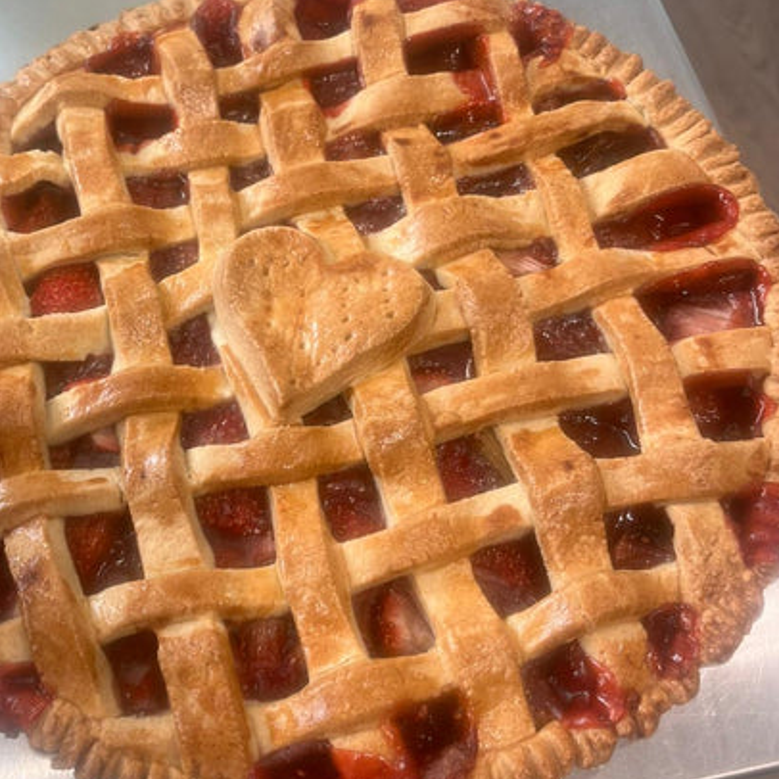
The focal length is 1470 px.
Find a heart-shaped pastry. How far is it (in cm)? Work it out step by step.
Position in the image: (311, 315)
Opposite edges: (217, 315), (423, 317)
Span in pixels = sqrt((423 - 217)^2 + (317 - 315)^2) = 206 px
True span ≈ 6.0 cm
Depth = focal length * true span / span in pixels = 1470 * 6.0 / 206 = 42.8 cm
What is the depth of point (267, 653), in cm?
42.0
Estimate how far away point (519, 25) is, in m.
0.510
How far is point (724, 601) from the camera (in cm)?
42.6
